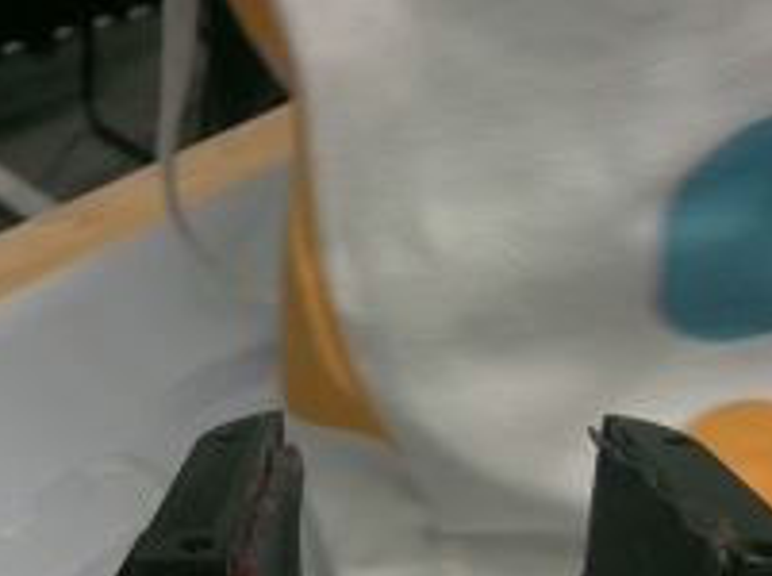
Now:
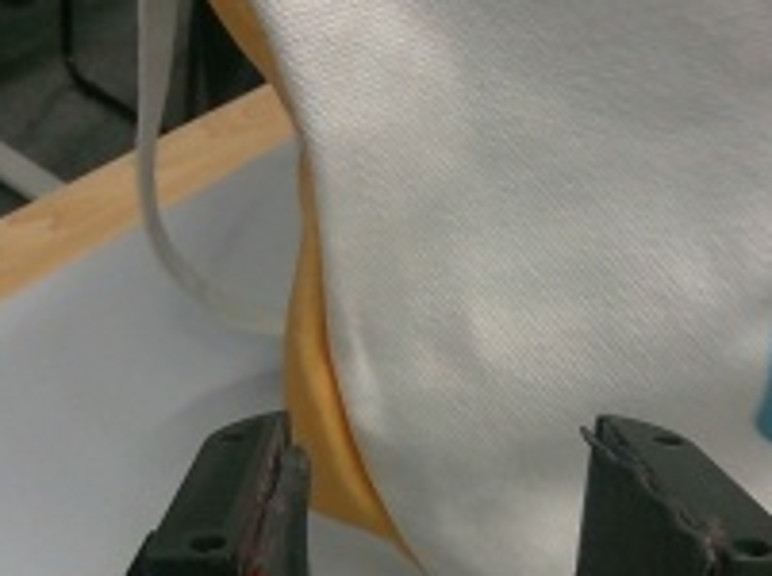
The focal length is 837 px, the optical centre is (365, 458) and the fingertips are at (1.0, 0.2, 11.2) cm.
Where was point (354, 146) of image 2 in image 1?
[333, 71]
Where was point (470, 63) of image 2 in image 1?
[419, 12]
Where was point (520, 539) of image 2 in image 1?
[468, 403]
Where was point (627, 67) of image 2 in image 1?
[534, 15]
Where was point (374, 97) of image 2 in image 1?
[348, 35]
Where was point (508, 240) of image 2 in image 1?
[453, 151]
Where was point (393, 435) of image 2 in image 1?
[364, 314]
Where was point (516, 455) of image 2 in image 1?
[463, 325]
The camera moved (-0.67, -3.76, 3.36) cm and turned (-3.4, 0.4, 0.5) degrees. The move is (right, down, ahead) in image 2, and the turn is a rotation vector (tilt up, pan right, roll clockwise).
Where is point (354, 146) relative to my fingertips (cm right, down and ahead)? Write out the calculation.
Match in image 1: (333, 71)
Lens distortion: small
Corrected for the turn = (333, 71) rotated by (3.4, -0.4, -0.5) degrees = (322, 9)
Shift in y = 9 - 146 = -137 px
Pixels from centre = 9 - 458 = -449 px
Depth = (focal length · move down - pixels from centre · move ahead) / shift = (837 · (-3.76) - (-449) · 3.36) / (-137) = (-3147.12 - (-1508.64)) / (-137) = -1638.48 / (-137) = 12.0 cm
Right of the camera = (x - centre x) · depth / focal length = (354 - 365) · 12.0 / 837 = -0.2 cm
Down from the camera = (y - centre y) · depth / focal length = (146 - 458) · 12.0 / 837 = -4.5 cm
Offset = (right, down, depth) - fingertips = (-0.2, -4.5, 12.0) - (1.0, 0.2, 11.2) = (-1.2, -4.7, 0.8) cm
Between the fingers? no
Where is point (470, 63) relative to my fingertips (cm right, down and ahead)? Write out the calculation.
Match in image 1: (419, 12)
Lens distortion: small
Corrected for the turn = (419, 12) rotated by (3.4, -0.4, -0.5) degrees = (411, -54)
Shift in y = -54 - 63 = -117 px
Pixels from centre = -54 - 458 = -512 px
Depth = (focal length · move down - pixels from centre · move ahead) / shift = (837 · (-3.76) - (-512) · 3.36) / (-117) = (-3147.12 - (-1720.32)) / (-117) = -1426.8 / (-117) = 12.2 cm
Right of the camera = (x - centre x) · depth / focal length = (470 - 365) · 12.2 / 837 = 1.5 cm
Down from the camera = (y - centre y) · depth / focal length = (63 - 458) · 12.2 / 837 = -5.8 cm
Offset = (right, down, depth) - fingertips = (1.5, -5.8, 12.2) - (1.0, 0.2, 11.2) = (0.5, -6.0, 1.0) cm
Between the fingers? no
